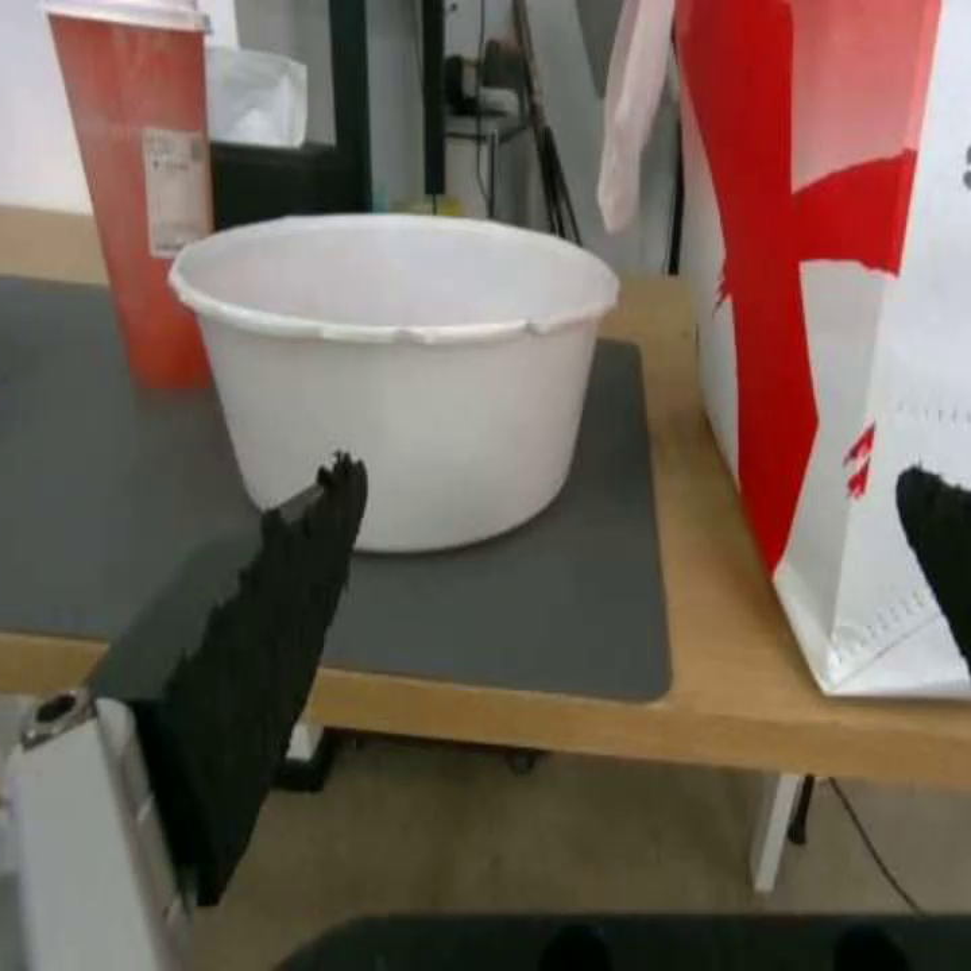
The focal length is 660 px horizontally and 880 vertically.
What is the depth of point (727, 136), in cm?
29.1
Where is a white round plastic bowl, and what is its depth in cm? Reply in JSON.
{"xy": [418, 345], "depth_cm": 27.2}
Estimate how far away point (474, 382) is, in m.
0.288
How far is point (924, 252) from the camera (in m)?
0.225
